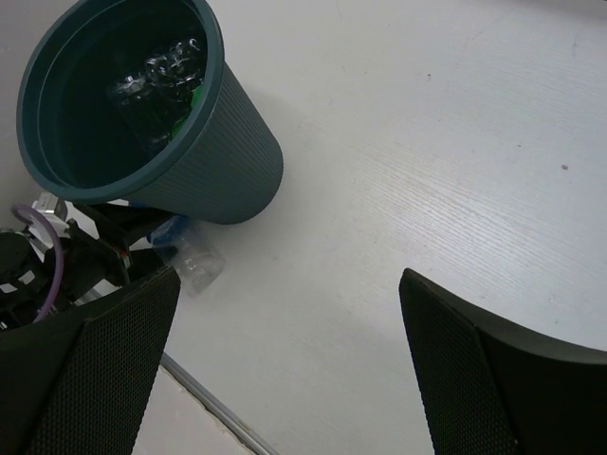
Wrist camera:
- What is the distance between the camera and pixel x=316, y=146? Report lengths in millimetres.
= 537
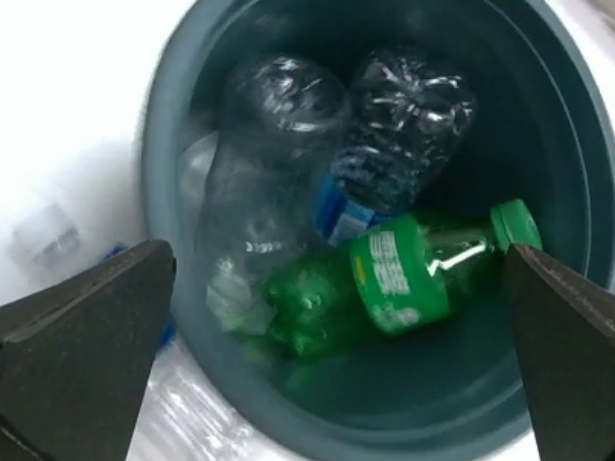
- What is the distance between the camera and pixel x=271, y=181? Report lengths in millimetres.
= 324
